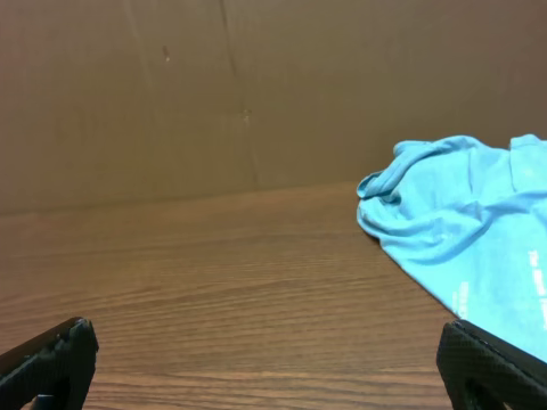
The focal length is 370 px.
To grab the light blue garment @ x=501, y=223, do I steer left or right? right
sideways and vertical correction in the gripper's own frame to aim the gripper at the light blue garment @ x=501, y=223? 23.5 cm right; 10.1 cm down
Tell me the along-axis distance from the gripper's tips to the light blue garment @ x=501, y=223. 25.7 cm
